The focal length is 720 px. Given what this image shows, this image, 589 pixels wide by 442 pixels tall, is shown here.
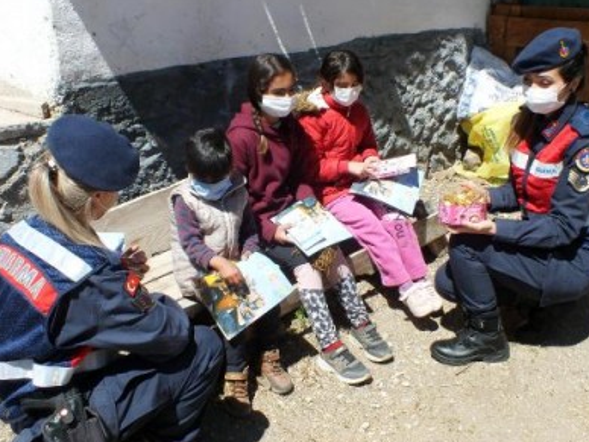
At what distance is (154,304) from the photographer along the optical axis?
2.56 m

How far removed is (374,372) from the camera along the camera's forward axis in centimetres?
365

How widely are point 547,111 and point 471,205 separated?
1.90 feet

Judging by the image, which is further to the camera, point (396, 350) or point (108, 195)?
point (396, 350)

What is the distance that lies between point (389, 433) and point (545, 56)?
1.87 meters

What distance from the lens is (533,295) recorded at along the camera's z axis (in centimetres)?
360

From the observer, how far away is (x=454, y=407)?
3.42m

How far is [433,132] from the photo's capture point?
6.04m

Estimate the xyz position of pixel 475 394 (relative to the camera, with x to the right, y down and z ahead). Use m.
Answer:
(0.89, 0.85, 3.51)

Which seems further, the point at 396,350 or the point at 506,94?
the point at 506,94

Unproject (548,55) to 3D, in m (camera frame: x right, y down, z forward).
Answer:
(1.17, -0.76, 3.29)

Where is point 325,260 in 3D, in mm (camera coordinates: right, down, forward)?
(157, 200, 3618)

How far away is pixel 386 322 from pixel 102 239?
1.83 metres

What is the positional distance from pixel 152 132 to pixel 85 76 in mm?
493

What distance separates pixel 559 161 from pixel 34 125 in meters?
2.48

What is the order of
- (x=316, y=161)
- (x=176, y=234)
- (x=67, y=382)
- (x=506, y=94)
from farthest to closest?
(x=506, y=94) > (x=316, y=161) > (x=176, y=234) > (x=67, y=382)

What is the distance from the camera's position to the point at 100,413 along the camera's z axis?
98.5 inches

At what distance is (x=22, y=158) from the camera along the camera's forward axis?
3300 millimetres

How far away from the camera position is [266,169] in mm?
3678

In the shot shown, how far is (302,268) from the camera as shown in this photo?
3564mm

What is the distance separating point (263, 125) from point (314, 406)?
1417 mm

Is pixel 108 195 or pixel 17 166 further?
pixel 17 166

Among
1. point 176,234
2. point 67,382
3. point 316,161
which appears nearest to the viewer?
point 67,382
